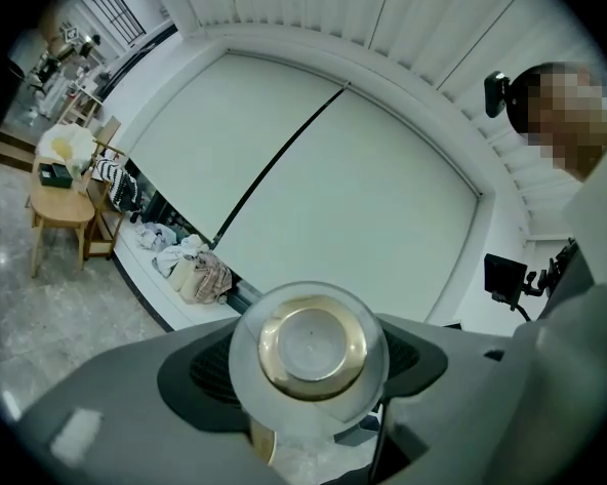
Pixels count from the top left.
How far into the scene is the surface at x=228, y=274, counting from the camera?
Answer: 103.6 centimetres
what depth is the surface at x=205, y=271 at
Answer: 90.0 centimetres
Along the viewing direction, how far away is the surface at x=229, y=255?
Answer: 107.5 centimetres
